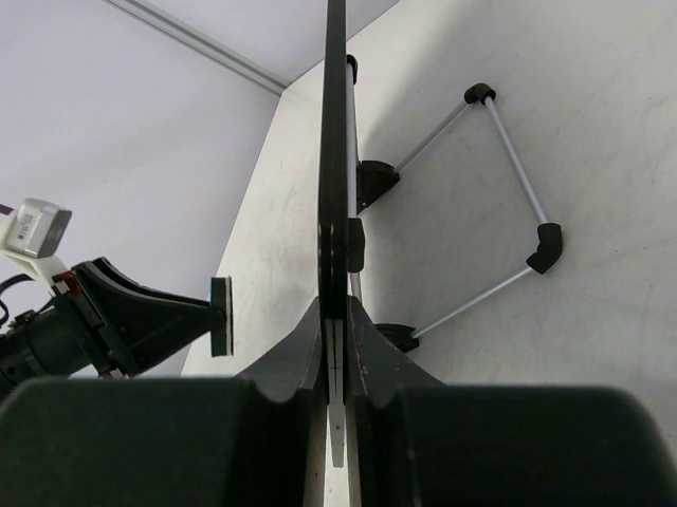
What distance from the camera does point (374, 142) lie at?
41.2 centimetres

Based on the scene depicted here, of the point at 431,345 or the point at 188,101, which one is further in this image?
the point at 188,101

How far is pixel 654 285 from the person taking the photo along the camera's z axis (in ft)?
0.544

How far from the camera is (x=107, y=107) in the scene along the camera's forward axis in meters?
0.725

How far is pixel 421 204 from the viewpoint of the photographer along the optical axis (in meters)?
0.316

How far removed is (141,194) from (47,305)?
1.584 ft

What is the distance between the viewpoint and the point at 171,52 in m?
0.761

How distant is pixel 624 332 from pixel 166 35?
0.855 m

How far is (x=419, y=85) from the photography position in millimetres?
379

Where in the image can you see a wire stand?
(513,158)

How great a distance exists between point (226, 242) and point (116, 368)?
54.1 centimetres

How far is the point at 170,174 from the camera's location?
784mm

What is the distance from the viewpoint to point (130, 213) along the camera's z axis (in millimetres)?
761

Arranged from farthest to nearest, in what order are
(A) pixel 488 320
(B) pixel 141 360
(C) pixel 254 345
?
(C) pixel 254 345 > (B) pixel 141 360 > (A) pixel 488 320

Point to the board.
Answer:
(335, 160)

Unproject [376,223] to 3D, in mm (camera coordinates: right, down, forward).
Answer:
(32, -31, 362)

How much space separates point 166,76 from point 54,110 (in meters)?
0.196

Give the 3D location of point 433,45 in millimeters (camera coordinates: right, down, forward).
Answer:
(87, -198, 380)

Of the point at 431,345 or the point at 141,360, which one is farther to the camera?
the point at 141,360
